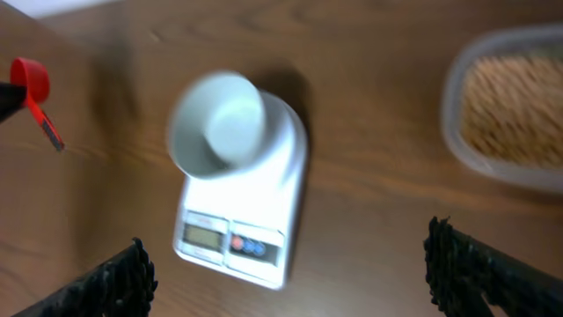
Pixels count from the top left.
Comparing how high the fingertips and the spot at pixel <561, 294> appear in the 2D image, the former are higher.
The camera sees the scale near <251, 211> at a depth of 13.0 inches.
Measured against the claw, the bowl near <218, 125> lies left.
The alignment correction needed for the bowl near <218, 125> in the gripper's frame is 3.0 inches left and 1.6 inches down.
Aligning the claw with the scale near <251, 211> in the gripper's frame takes 1.3 inches left and 4.8 inches down.
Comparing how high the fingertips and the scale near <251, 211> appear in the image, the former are lower.
